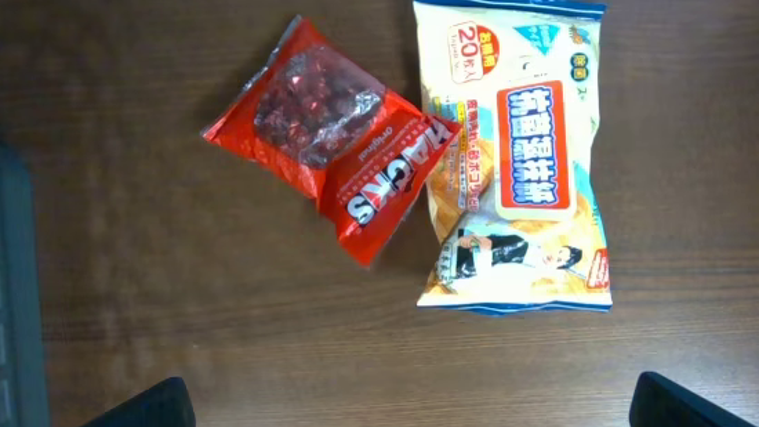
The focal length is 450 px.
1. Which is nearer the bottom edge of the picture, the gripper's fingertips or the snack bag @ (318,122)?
the gripper's fingertips
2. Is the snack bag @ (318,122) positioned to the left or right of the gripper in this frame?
left
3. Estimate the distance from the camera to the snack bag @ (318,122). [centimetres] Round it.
30 cm
